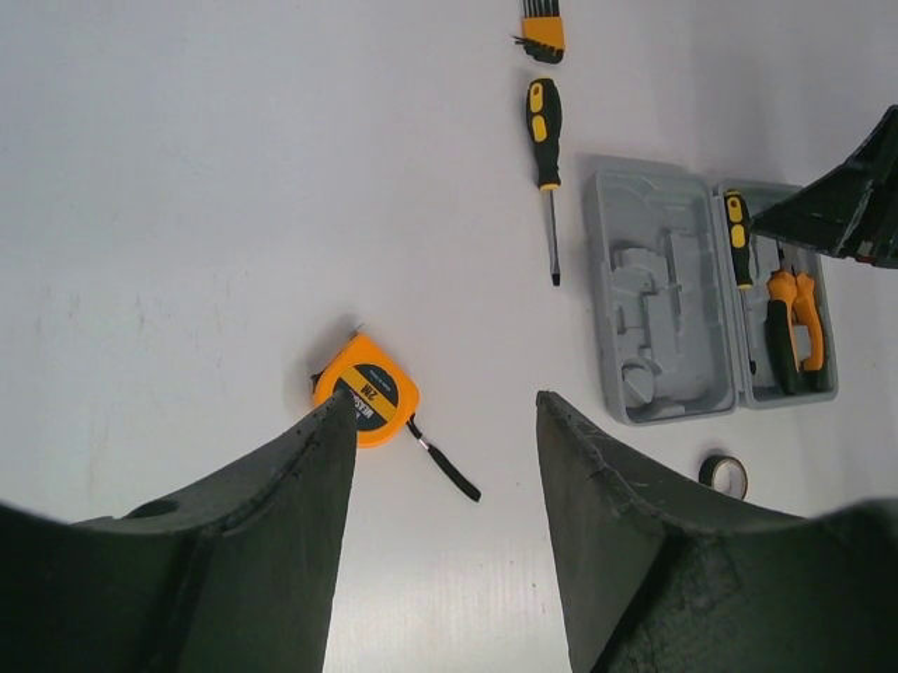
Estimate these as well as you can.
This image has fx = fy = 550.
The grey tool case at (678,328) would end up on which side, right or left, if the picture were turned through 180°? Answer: left
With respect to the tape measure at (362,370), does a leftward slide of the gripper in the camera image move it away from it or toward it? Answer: toward it
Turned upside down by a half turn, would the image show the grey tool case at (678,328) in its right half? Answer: no
